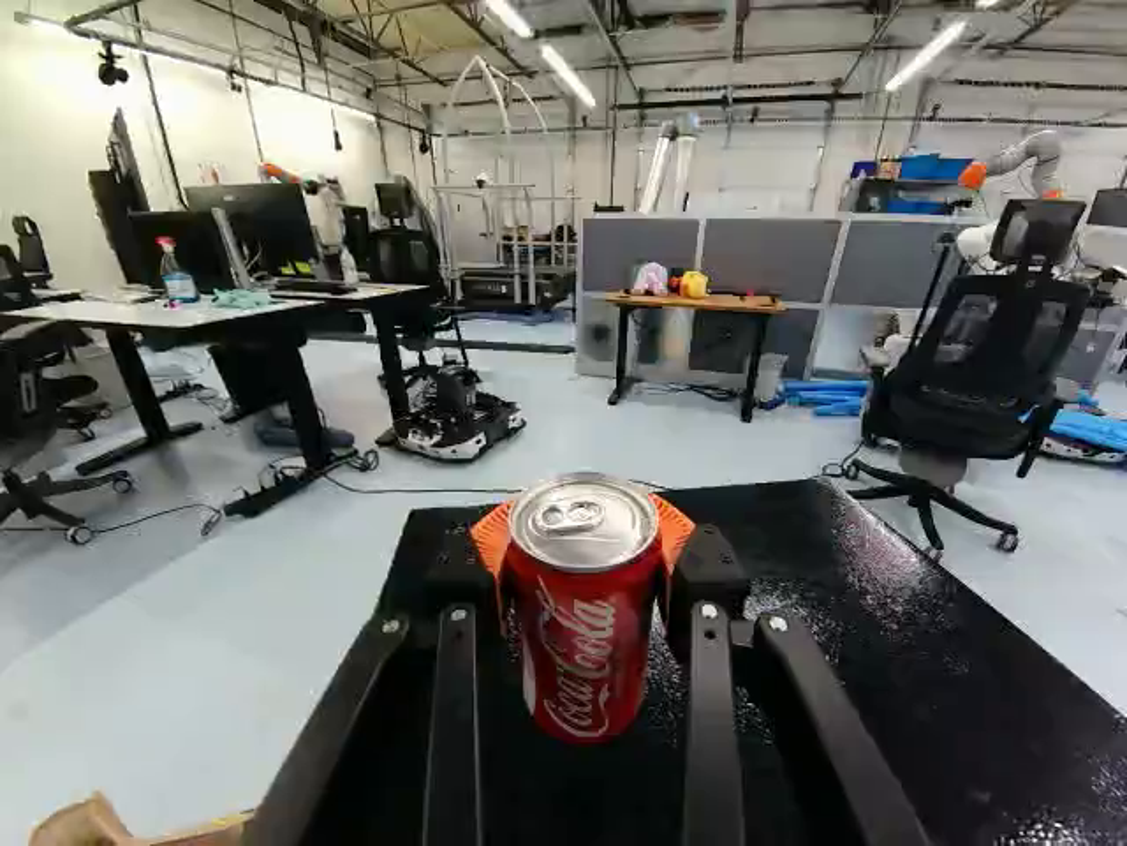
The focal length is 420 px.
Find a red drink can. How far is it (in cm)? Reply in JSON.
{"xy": [585, 545], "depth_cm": 15.1}
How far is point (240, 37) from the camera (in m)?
5.046
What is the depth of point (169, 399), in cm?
285.3
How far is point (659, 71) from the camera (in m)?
6.264
